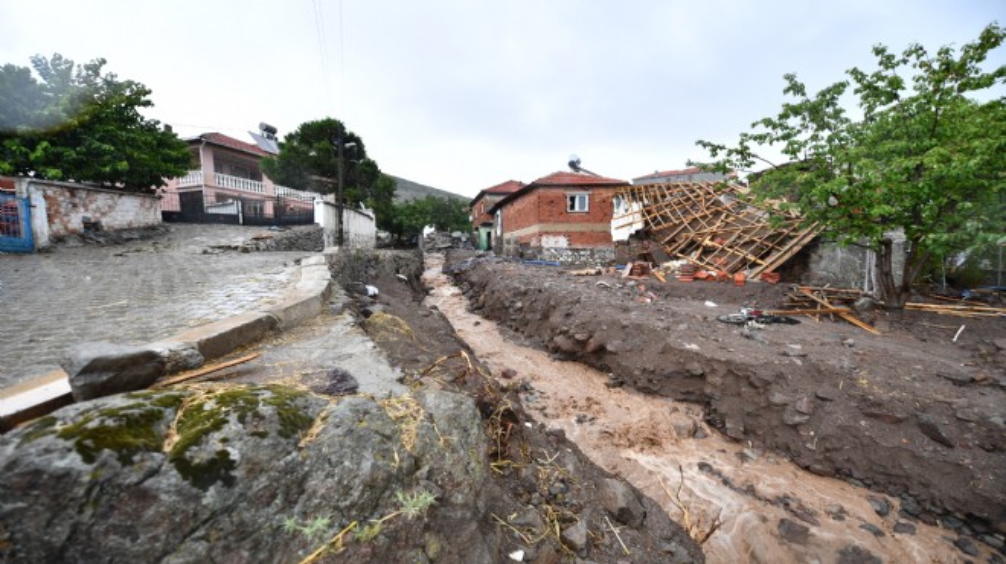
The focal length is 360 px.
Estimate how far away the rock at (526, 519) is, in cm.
217.8
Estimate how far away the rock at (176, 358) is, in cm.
245.7
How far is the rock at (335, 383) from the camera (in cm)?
254.7
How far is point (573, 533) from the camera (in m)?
2.26
